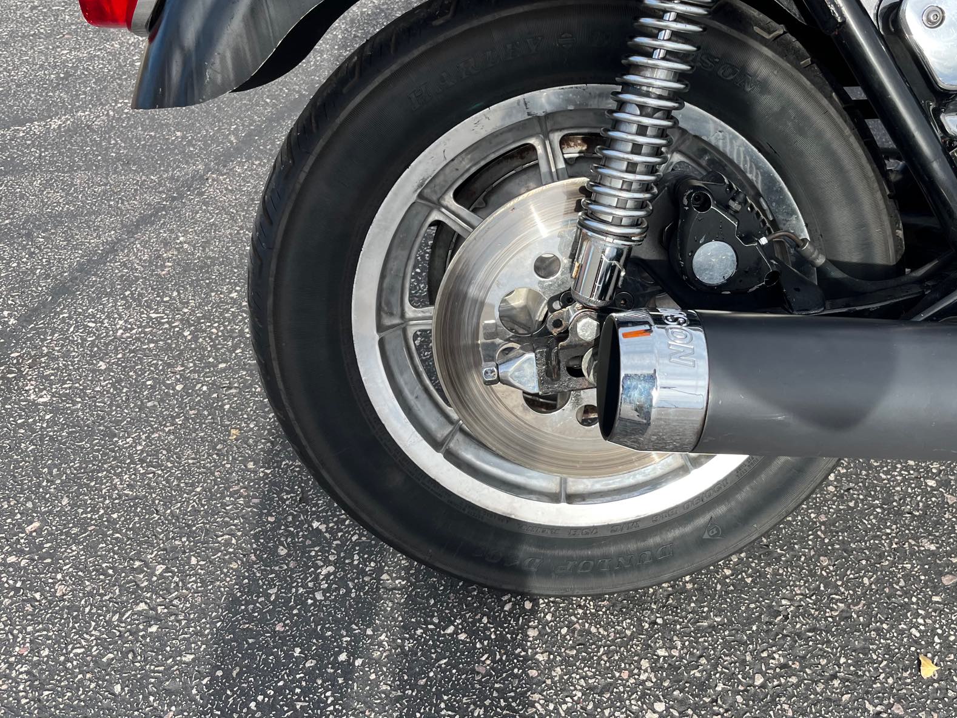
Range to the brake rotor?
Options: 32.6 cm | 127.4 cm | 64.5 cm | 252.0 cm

127.4 cm

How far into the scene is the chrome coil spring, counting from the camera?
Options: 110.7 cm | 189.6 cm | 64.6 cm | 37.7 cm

110.7 cm

